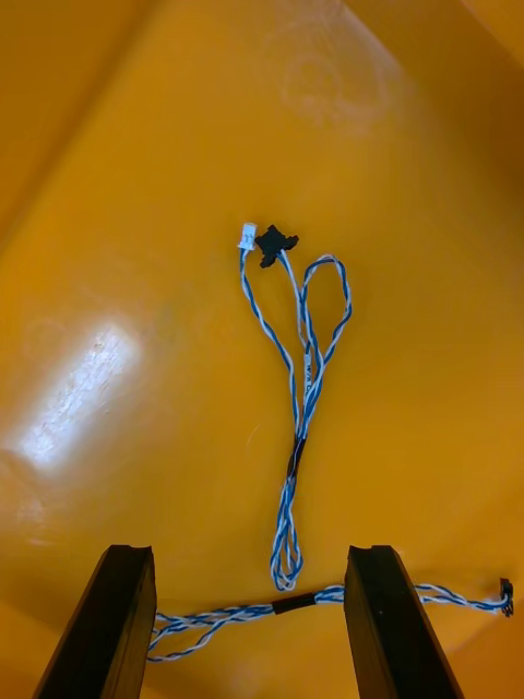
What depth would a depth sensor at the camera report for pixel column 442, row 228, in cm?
15.0
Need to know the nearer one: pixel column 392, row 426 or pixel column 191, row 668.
pixel column 392, row 426
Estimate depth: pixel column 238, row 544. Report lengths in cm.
18.9
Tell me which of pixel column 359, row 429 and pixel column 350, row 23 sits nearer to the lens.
pixel column 350, row 23
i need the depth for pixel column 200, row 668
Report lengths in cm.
21.2
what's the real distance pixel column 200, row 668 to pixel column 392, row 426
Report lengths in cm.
15.8
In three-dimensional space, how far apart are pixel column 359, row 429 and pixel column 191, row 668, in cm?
15.2
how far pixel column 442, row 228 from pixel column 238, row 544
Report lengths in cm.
15.2
